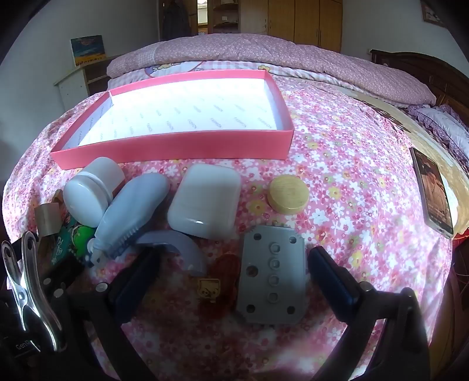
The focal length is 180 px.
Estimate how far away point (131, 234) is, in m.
0.091
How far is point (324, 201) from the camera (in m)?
0.131
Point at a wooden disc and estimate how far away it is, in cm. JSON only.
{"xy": [289, 195], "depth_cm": 12.4}
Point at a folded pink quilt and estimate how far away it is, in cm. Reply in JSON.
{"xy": [264, 56], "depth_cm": 56.7}
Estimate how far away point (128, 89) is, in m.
0.231
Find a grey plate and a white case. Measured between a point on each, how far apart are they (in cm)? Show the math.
Grey plate: pixel (273, 275), depth ~ 9.5 cm
White case: pixel (205, 202), depth ~ 10.8 cm
Difference across the image ~ 5.7 cm
Depth difference = 10.8 - 9.5 = 1.3 cm
Distance = sqrt(difference across the image**2 + depth difference**2) = sqrt(5.7**2 + 1.3**2) = 5.8 cm
